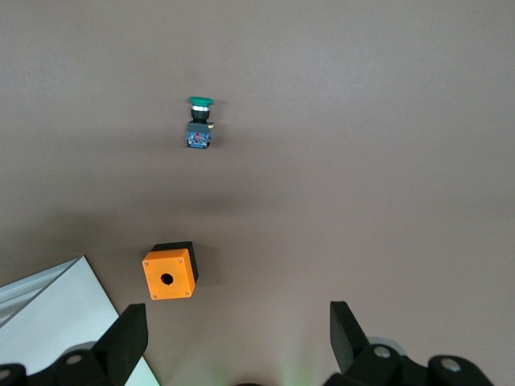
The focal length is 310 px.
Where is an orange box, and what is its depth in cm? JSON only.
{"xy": [170, 269], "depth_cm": 52.6}
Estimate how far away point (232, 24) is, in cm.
46.9
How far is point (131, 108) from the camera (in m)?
0.511
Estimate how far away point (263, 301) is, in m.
0.611
